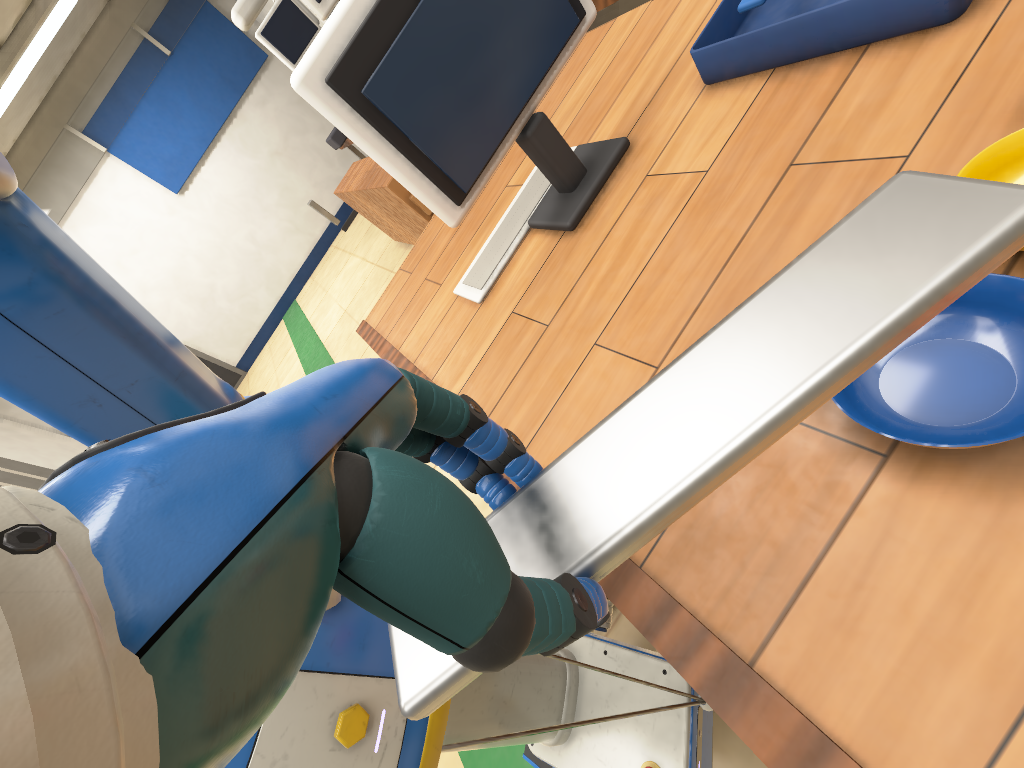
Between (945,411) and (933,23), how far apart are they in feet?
1.703

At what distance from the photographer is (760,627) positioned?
1.265 ft

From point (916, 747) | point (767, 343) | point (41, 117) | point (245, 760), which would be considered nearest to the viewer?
point (767, 343)

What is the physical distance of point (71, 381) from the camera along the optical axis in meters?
0.246

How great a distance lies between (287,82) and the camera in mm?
5873

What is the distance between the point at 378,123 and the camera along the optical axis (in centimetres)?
67.7

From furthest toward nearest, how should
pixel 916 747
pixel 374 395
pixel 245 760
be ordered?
pixel 245 760 → pixel 916 747 → pixel 374 395

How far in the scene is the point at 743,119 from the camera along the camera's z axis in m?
0.687

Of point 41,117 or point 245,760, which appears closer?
point 245,760

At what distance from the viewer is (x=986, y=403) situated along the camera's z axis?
0.346 metres

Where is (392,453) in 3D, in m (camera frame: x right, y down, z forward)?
(-0.025, 0.014, 0.089)

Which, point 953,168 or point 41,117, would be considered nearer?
point 953,168

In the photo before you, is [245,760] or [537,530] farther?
[245,760]

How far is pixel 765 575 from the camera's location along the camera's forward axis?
1.313 ft

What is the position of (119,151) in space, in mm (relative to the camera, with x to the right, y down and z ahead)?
(-4803, -2845, 5233)

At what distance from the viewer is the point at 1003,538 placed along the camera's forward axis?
0.313 metres

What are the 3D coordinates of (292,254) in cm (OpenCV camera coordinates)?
(-337.7, -199.2, 657.9)

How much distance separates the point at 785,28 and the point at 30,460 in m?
7.874

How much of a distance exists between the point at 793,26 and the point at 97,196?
24.561 feet

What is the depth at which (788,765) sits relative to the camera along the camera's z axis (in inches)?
13.08

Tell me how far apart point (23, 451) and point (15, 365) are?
25.177 ft

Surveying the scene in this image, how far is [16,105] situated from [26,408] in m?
7.078

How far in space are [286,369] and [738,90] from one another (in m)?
5.435
